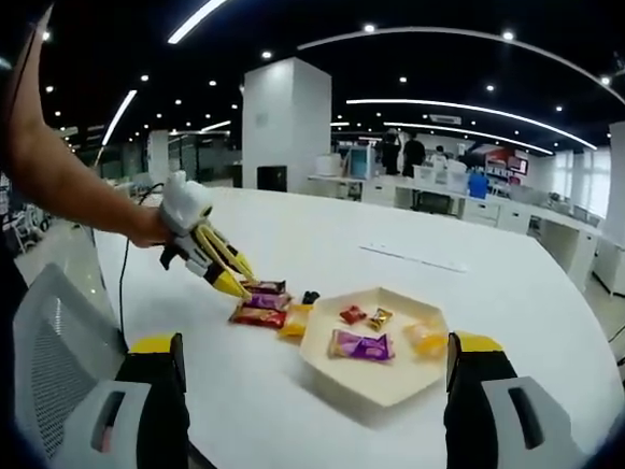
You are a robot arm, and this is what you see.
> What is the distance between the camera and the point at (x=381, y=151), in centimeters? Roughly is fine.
377
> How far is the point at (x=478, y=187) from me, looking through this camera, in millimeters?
1904
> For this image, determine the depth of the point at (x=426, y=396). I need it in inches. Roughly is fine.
7
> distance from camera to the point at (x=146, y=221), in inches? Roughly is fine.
11
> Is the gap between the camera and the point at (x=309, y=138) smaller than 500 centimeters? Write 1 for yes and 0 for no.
1
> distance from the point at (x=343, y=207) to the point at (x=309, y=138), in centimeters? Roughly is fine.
225
